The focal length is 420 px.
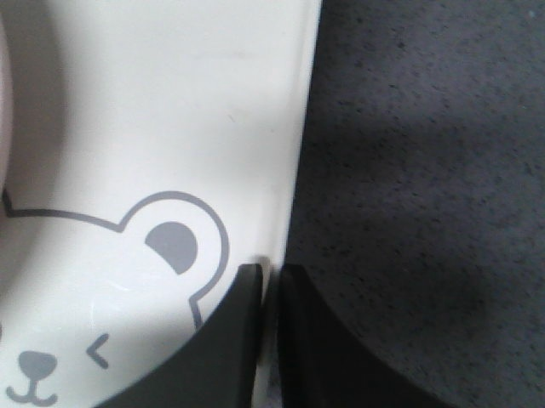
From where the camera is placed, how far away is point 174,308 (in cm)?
13.6

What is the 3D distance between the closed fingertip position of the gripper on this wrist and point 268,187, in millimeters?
37

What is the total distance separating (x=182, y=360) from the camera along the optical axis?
0.232 feet

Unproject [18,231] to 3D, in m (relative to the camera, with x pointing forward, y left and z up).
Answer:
(0.135, 0.080, -0.013)

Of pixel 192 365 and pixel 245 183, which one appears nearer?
pixel 192 365

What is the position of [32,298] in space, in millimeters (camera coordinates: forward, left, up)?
(135, 76, -35)

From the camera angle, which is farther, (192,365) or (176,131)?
(176,131)

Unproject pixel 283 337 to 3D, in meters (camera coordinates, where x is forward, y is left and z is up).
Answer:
(0.098, -0.003, -0.034)

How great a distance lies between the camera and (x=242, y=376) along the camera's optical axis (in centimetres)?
6.6

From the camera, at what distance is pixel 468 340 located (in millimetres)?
232

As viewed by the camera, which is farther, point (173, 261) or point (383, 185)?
point (383, 185)

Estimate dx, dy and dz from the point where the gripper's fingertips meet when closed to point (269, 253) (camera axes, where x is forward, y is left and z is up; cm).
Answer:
(2.0, 0.1, 0.9)

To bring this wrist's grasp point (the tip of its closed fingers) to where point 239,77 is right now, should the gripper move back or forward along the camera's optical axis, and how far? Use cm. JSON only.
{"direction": "forward", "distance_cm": 1.8}

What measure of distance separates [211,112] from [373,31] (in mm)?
151

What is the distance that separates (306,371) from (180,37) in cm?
11.2

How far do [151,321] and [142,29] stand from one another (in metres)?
0.095

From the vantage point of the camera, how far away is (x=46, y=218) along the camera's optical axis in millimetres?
135

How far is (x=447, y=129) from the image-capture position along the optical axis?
0.247 metres

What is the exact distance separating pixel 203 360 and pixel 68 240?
0.085 m

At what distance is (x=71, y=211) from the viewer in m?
0.135

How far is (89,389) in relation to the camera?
136 millimetres

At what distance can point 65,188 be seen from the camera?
13.5 centimetres

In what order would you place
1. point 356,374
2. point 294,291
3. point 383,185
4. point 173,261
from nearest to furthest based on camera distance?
point 356,374 < point 294,291 < point 173,261 < point 383,185

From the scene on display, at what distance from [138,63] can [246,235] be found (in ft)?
0.219

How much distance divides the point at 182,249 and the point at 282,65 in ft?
0.223

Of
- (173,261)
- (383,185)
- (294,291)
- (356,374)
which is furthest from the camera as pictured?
(383,185)

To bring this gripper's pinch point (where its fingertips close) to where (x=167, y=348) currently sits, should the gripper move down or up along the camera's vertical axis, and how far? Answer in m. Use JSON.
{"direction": "down", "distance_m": 0.022}
